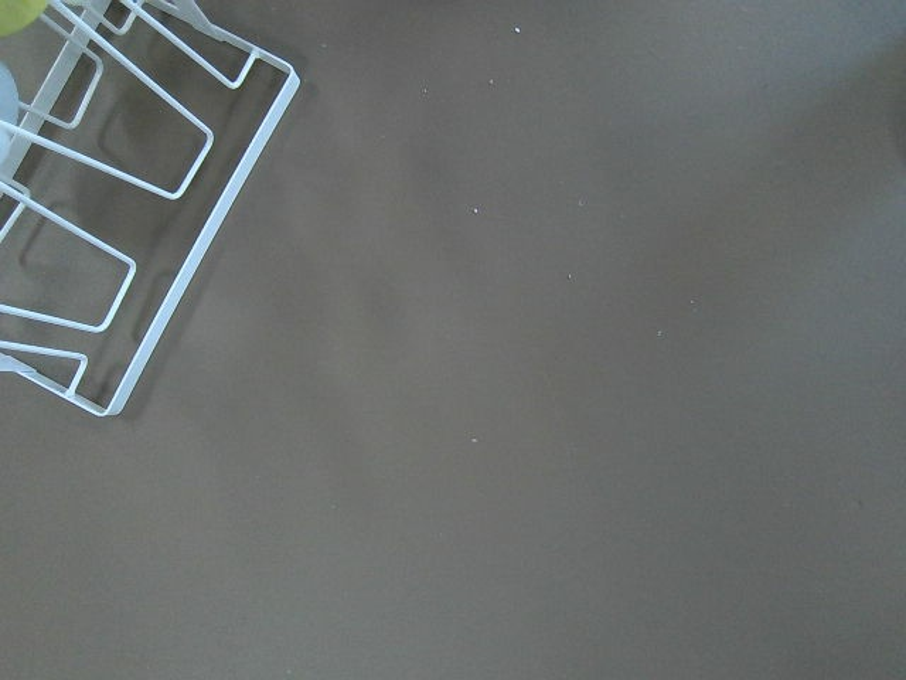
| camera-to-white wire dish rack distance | 381 millimetres |
